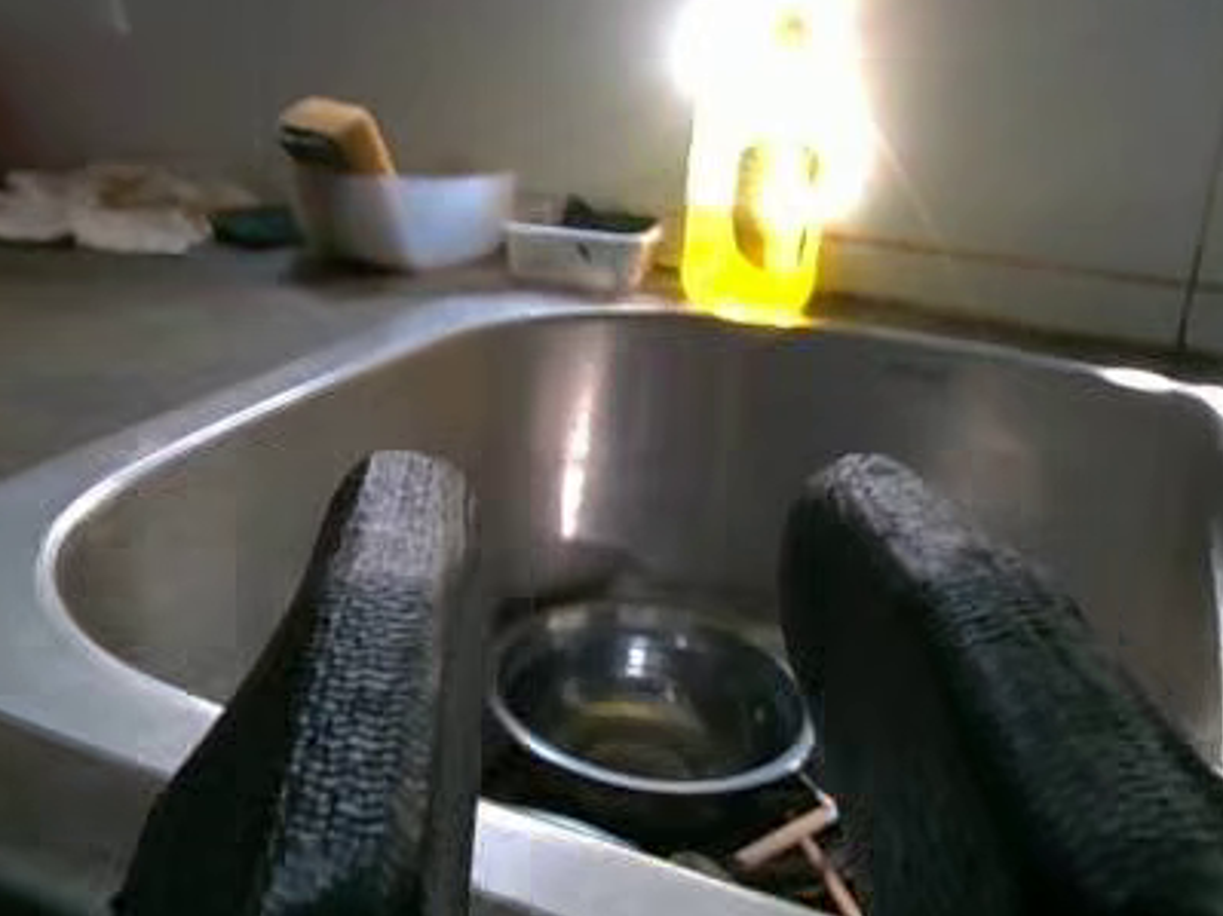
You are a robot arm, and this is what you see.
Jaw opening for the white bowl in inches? 2.1 in.
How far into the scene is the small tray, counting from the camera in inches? 27.0 in.
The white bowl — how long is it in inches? 4.6 in.
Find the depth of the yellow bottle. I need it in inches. 25.8 in.
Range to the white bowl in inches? 27.1 in.
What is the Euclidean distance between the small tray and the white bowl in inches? 3.8 in.
